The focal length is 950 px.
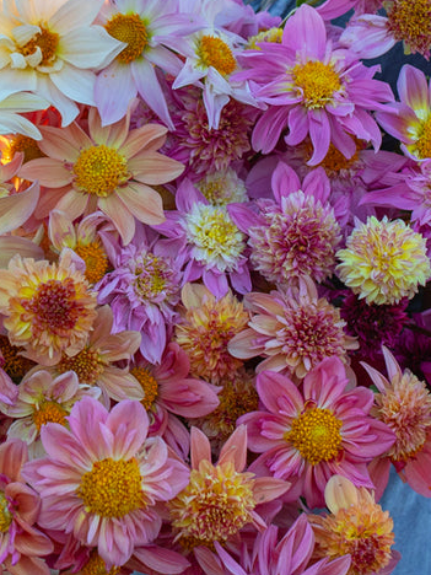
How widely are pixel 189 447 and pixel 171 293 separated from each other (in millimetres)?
116

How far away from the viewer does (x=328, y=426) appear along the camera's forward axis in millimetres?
699

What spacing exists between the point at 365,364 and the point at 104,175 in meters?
0.24

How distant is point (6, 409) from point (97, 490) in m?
0.09

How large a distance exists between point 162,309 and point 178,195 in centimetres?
9

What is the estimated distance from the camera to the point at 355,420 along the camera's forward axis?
706mm

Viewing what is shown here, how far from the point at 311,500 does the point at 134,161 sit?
29 centimetres

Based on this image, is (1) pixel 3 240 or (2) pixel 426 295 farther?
(2) pixel 426 295

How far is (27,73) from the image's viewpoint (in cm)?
69

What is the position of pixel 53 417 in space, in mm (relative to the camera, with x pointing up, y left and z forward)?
(-91, 114, 668)

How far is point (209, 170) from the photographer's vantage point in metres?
0.75

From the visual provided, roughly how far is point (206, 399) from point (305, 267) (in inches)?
4.8

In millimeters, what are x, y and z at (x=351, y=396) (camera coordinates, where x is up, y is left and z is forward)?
(-78, -99, 702)

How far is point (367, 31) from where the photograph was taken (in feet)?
2.44

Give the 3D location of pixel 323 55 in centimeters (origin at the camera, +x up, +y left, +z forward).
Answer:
(18, -8, 73)

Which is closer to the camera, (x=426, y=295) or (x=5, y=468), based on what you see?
(x=5, y=468)

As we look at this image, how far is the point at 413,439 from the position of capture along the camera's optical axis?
29.1 inches

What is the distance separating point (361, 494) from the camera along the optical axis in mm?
714

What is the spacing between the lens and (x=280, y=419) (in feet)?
2.31

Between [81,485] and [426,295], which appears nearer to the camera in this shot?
[81,485]

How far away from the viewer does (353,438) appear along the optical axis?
711 mm
